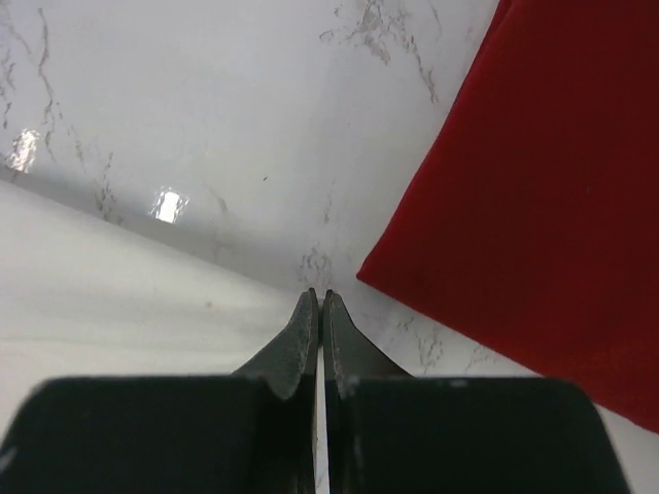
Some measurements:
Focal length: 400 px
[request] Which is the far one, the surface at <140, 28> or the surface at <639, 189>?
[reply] surface at <140, 28>
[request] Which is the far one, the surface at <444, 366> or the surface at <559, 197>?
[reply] surface at <444, 366>
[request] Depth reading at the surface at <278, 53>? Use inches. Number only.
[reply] 7.2
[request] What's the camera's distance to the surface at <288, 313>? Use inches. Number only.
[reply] 7.7
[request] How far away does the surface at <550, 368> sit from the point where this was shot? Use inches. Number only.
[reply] 6.7
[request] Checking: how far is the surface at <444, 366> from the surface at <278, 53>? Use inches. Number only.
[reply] 6.6
